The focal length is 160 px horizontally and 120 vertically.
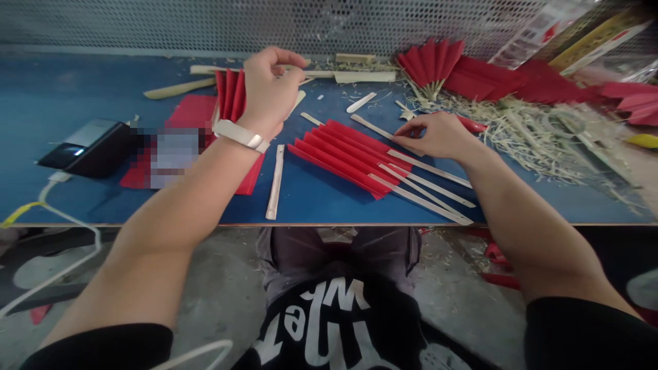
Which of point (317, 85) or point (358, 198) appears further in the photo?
point (317, 85)

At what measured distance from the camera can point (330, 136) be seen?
302mm

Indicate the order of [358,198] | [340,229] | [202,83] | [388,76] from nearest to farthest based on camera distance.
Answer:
[358,198], [202,83], [388,76], [340,229]

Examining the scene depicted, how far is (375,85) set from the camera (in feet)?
1.343

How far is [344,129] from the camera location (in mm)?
322

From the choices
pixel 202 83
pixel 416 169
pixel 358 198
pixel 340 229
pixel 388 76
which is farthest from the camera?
pixel 340 229

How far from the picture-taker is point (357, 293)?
1.234 ft

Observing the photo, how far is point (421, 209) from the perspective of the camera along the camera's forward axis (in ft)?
0.865

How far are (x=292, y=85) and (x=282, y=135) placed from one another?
0.140 metres

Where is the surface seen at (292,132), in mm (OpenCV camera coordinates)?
(-69, -152, 334)

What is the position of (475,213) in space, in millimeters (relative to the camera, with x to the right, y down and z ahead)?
(262, 62, 280)

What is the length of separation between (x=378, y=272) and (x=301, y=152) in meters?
0.463

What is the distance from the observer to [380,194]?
0.878 feet

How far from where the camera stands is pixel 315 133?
30.4 cm

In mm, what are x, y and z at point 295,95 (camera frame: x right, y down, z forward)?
(-40, -159, 208)

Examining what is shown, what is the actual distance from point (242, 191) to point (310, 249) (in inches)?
12.56

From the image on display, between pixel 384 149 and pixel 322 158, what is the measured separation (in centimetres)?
12.8

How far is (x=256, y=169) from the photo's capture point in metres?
0.297

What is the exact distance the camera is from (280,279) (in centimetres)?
43.4

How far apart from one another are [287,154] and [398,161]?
0.697ft

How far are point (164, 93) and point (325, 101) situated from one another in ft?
1.224

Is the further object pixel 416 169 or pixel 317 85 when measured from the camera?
pixel 317 85
